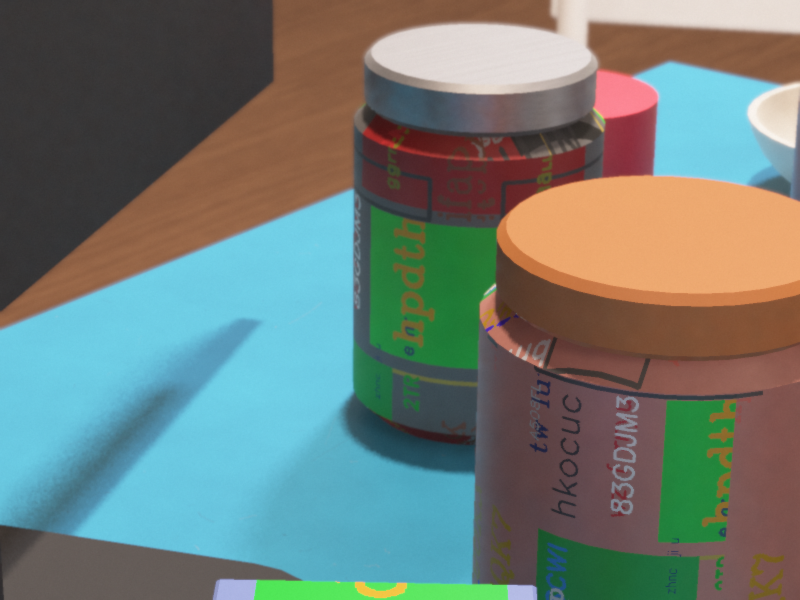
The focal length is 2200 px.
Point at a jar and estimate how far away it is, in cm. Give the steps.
Position in the image: (448, 198)
Edges: (474, 444), (481, 24)
Apparent size = sqrt((481 - 474)**2 + (444 - 24)**2) = 420 px
Physical size ~ 12.4 cm
Depth = focal length * physical size / apparent size = 2200 * 12.4 / 420 = 65.0 cm
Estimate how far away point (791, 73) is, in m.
3.778
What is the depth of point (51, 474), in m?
0.618
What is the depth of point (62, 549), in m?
0.557
